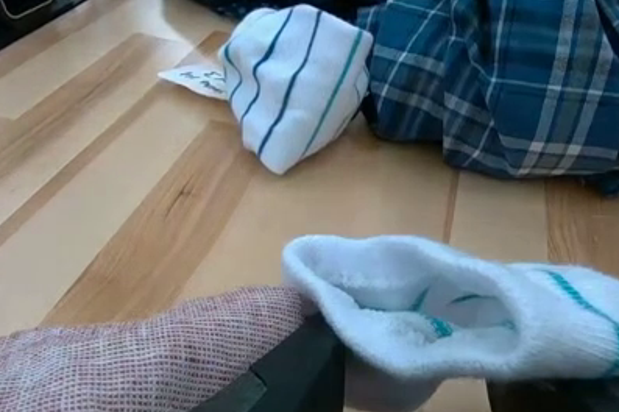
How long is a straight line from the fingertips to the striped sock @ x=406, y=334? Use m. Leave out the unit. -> 0.022
